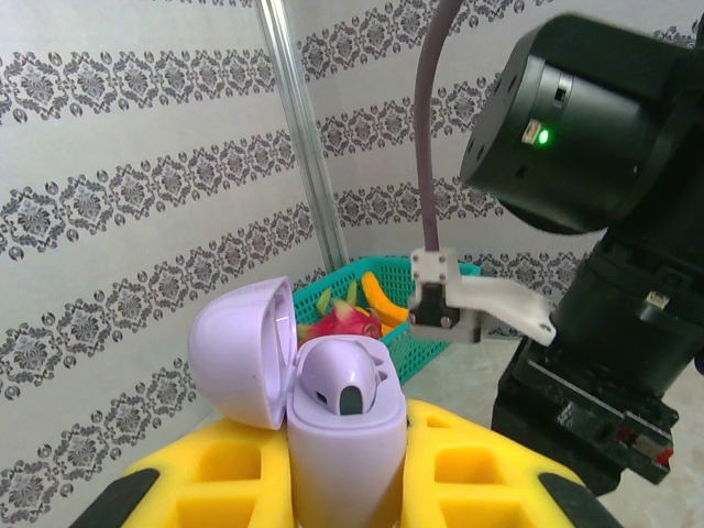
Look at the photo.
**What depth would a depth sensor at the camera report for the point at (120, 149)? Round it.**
Close to 54 centimeters.

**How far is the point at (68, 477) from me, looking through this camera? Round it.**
Estimated at 49 centimeters.

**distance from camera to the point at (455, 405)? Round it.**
54 centimeters from the camera.

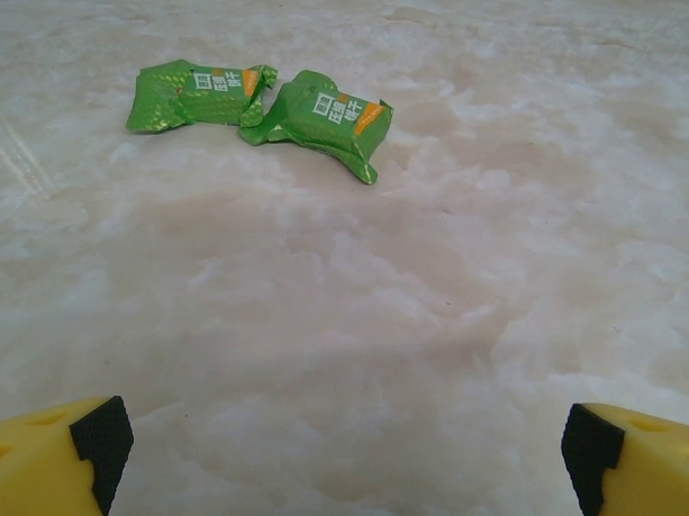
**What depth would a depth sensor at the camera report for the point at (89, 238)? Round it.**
Close to 21 centimeters.

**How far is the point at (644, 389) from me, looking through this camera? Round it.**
Estimated at 16 centimeters.

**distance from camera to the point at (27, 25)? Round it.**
34 centimeters from the camera.

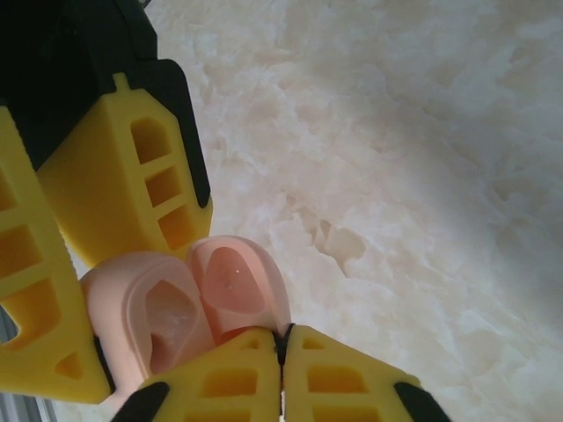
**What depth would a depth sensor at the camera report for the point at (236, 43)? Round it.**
Close to 35 centimeters.

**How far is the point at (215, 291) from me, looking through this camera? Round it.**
Estimated at 9 centimeters.

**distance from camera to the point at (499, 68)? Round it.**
24 centimeters from the camera.

